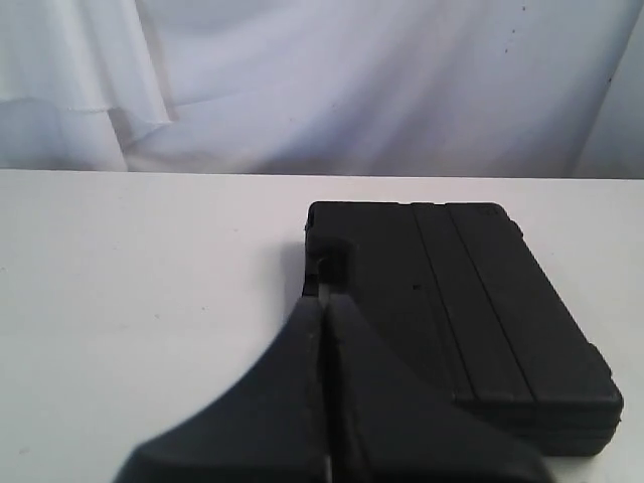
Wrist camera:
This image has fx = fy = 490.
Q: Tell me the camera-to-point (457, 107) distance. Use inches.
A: I'd say 33.9 in.
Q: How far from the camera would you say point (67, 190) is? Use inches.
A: 26.8 in from the camera.
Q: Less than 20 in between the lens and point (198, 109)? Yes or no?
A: No
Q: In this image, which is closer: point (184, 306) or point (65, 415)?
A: That would be point (65, 415).
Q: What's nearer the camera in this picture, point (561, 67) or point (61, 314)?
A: Point (61, 314), I think.
